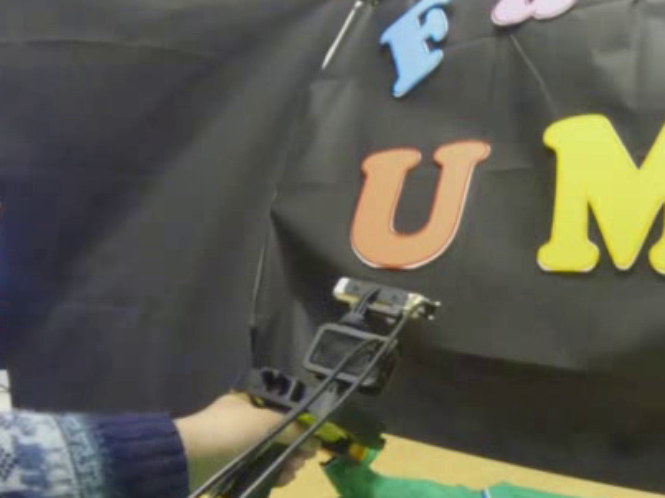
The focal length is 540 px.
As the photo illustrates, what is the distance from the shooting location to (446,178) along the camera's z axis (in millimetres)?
1004

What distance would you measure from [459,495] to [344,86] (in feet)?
3.880

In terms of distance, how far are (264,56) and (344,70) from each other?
0.236 meters

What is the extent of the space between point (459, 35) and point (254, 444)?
3.563 feet

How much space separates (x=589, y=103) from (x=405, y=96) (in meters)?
0.485

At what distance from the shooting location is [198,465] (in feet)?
1.264

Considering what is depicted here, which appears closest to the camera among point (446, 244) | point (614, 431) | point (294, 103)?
point (614, 431)

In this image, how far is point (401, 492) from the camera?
0.594 meters

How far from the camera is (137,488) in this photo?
34.9 cm

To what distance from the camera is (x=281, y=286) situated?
1.257 meters

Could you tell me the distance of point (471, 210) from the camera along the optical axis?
937 mm

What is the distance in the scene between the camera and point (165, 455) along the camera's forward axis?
371mm

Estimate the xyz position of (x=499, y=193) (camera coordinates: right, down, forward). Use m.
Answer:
(0.286, -0.115, 0.902)

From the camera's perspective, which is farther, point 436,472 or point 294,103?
point 294,103

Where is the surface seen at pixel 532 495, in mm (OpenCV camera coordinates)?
(236, 350, 554)

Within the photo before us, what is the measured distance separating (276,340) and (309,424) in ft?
2.707

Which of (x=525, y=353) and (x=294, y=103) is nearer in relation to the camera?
(x=525, y=353)

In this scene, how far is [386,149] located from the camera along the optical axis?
116.3 cm

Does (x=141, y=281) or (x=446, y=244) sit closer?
(x=446, y=244)

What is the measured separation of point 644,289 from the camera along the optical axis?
25.46 inches

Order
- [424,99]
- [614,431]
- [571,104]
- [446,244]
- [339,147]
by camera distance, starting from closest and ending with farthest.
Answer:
[614,431], [571,104], [446,244], [424,99], [339,147]

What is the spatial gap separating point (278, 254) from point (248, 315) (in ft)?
0.574

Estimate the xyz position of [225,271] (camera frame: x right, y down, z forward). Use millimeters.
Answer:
(-262, 46, 1259)
